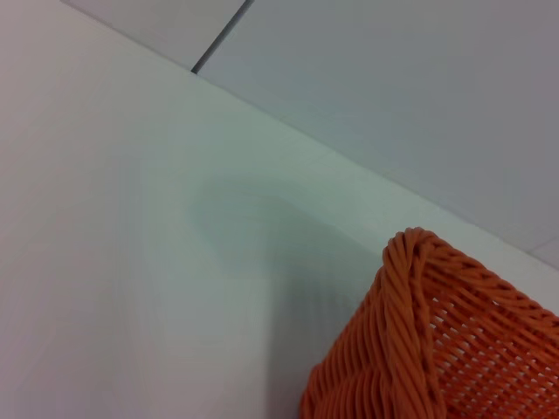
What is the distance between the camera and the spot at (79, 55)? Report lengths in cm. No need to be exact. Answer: 31
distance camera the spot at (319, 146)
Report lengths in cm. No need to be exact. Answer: 43
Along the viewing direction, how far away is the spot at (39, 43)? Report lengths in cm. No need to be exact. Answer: 30
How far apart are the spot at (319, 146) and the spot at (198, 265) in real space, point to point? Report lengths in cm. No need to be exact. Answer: 18
